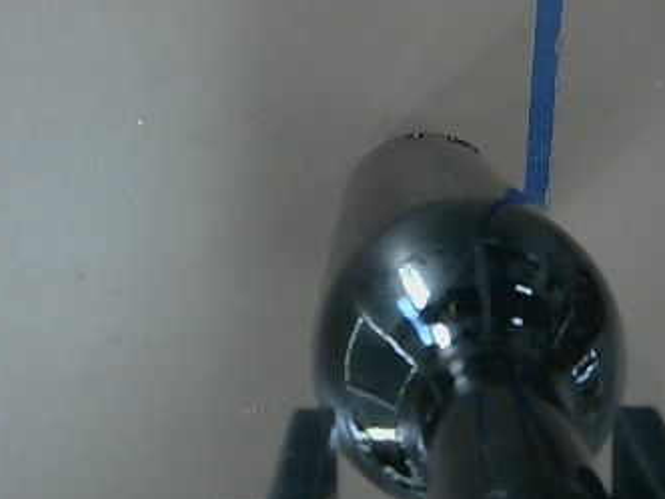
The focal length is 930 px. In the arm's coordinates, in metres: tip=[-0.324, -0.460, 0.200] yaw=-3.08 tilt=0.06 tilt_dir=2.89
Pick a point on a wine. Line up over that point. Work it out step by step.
Wine: at (469, 325)
Where the gripper would land: (403, 211)
Gap right in the picture ≈ 0.004 m
Gap up in the picture ≈ 0.014 m (measured parallel to the ground, though from here the point appears below the landing spot)
Picture right, in the arm's axes = (cos(yaw), sin(yaw)) = (cos(-3.08), sin(-3.08)) = (-0.998, -0.062)
Picture up, in the arm's axes = (-sin(yaw), cos(yaw)) = (0.062, -0.998)
Move = gap right × picture right + gap up × picture up = 0.004 × (-0.998, -0.062) + 0.014 × (0.062, -0.998) = (-0.003, -0.014) m
New position = tip + move = (-0.324, -0.460) + (-0.003, -0.014) = (-0.327, -0.474) m
Length of the move = √((-0.003)² + (-0.014)²) = 0.014 m
Lined up before moving (within 0.02 m)? 0.014 < 0.02, so yes
